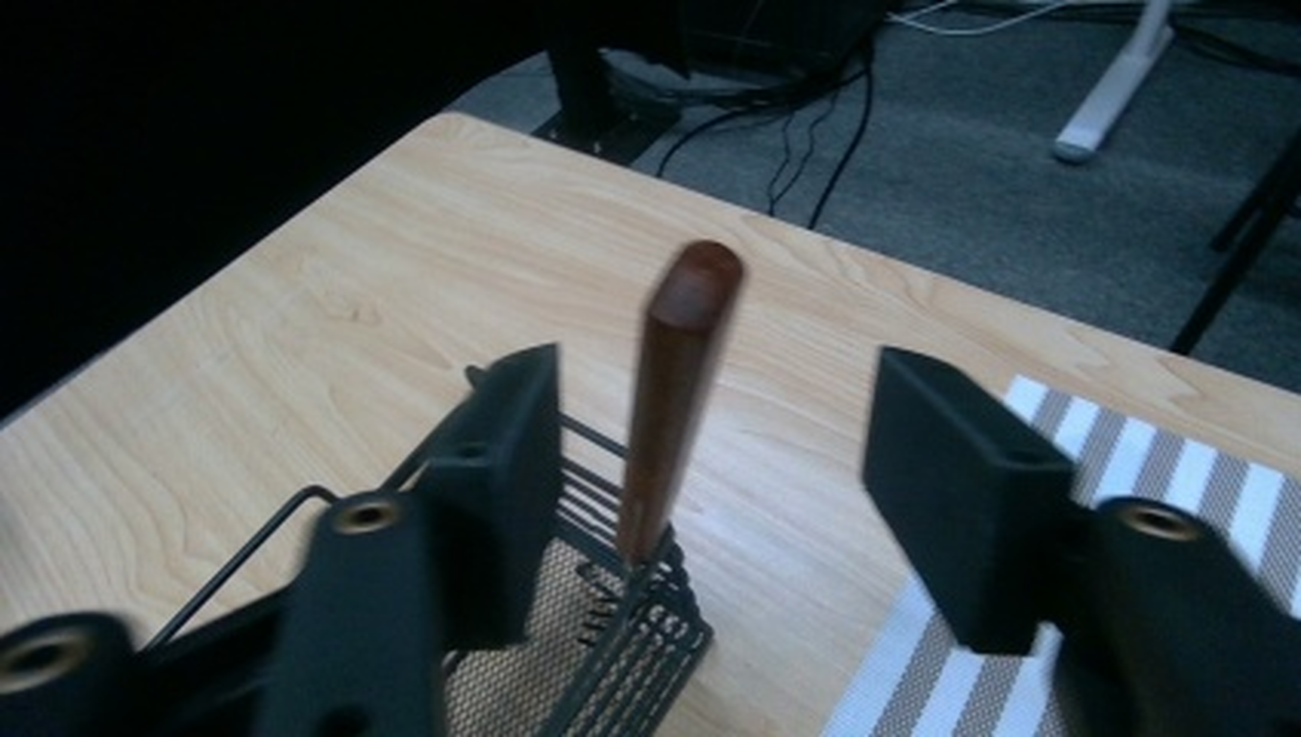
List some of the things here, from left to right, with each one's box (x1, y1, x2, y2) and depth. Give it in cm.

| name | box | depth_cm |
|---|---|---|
| brown wooden handle | [617, 243, 743, 565] | 8.7 |
| gray striped placemat | [825, 378, 1301, 737] | 25.2 |
| white metal table leg | [1052, 0, 1172, 163] | 126.9 |

